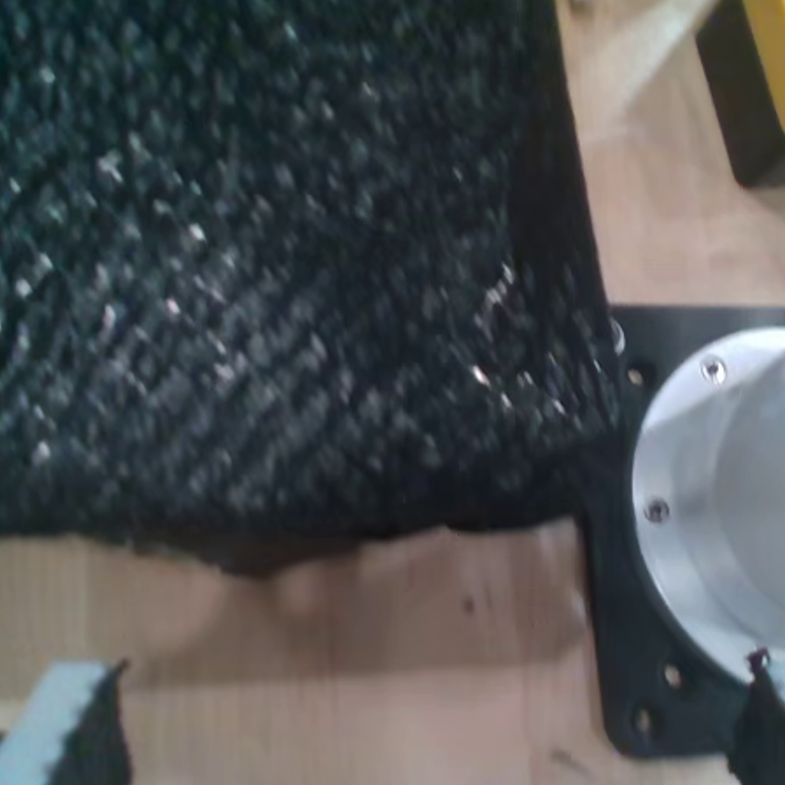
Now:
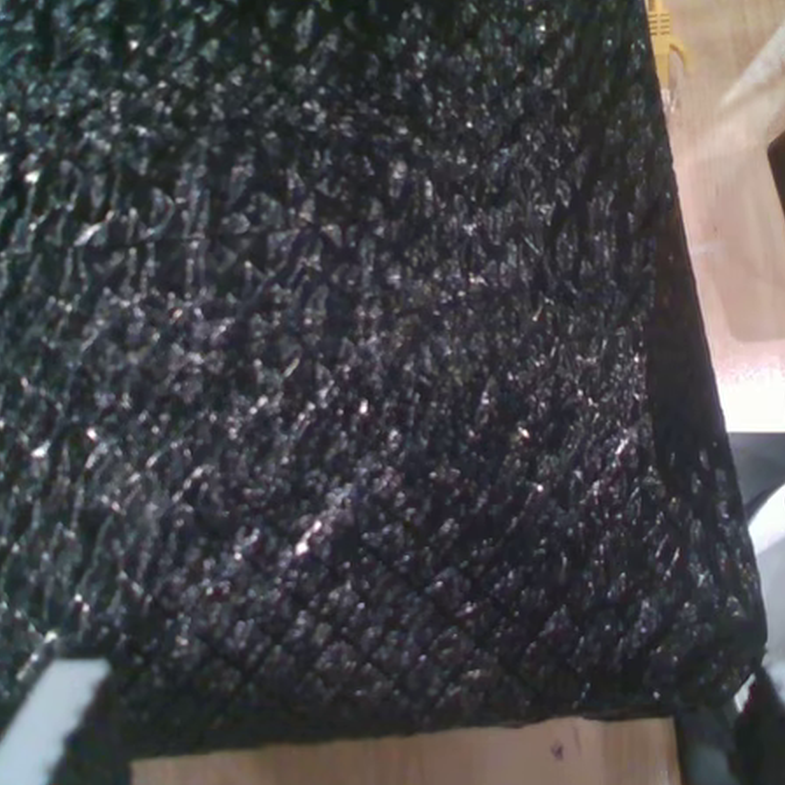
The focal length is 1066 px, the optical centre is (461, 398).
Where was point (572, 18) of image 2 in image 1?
out of view
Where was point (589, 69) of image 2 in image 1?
out of view
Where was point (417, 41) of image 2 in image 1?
out of view
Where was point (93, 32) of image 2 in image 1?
out of view
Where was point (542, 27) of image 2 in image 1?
out of view
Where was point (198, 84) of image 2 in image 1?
out of view
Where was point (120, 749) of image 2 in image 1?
on the gripper
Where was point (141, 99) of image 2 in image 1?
out of view
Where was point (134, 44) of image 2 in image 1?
out of view
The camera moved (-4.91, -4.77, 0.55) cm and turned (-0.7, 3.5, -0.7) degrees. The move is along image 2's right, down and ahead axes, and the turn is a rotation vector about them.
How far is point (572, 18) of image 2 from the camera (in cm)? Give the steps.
Same point in image 1: out of view, so can't triangulate
Depth by eye ≈ 29.8 cm
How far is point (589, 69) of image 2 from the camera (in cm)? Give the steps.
Same point in image 1: out of view, so can't triangulate
Depth by eye ≈ 29.4 cm
